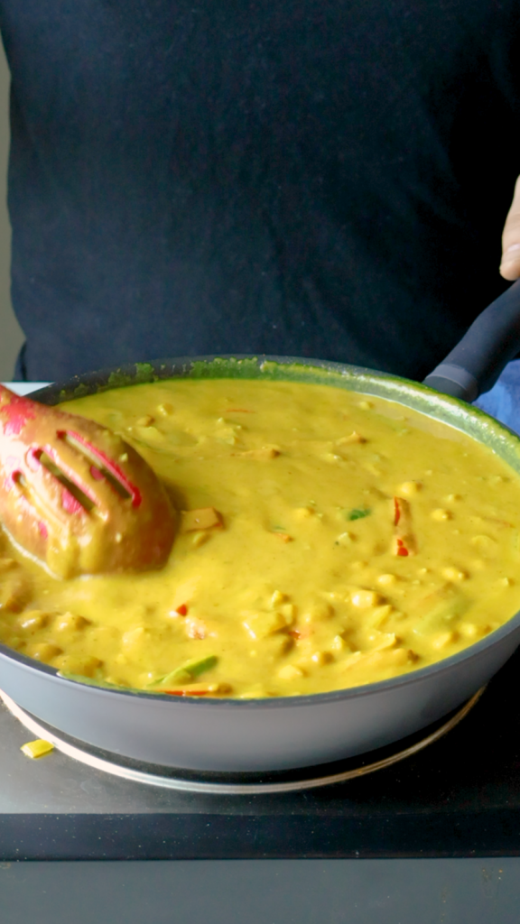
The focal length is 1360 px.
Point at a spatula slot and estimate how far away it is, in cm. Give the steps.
Position in the image: (103, 467)
Opposite edges: (62, 431), (140, 503)
Size in pixels = √((140 − 62)² + (503 − 431)²) = 106 px
Physical size ≈ 5.5 cm
Distance from the camera = focal length × physical size ÷ size in pixels = 1360 × 5.5 ÷ 106 = 70.6 cm
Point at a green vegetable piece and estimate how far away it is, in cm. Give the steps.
Position in the image: (187, 670)
Opposite edges: (150, 686), (218, 658)
Size in pixels = √((218 − 150)² + (686 − 658)²) = 74 px
Physical size ≈ 3.4 cm
Distance from the camera = focal length × physical size ÷ size in pixels = 1360 × 3.4 ÷ 74 = 62.5 cm
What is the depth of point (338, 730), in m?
0.595
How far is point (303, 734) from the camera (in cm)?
59.0
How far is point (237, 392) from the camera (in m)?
0.924
